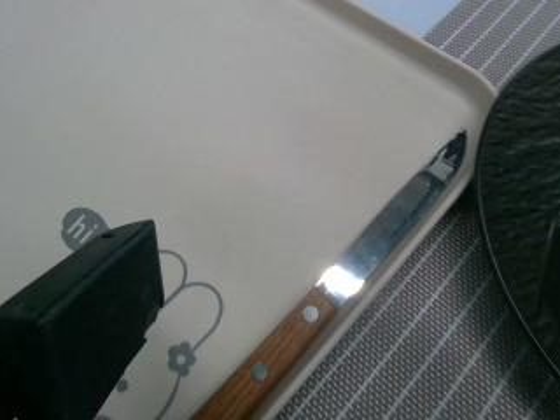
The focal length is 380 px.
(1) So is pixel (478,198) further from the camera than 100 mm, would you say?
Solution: yes
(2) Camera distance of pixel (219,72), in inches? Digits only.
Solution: 8.3
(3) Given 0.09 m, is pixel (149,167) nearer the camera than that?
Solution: no
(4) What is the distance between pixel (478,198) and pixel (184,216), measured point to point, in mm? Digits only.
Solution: 126
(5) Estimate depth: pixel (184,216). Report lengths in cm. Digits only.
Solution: 17.8
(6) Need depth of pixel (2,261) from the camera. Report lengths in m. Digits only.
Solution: 0.179
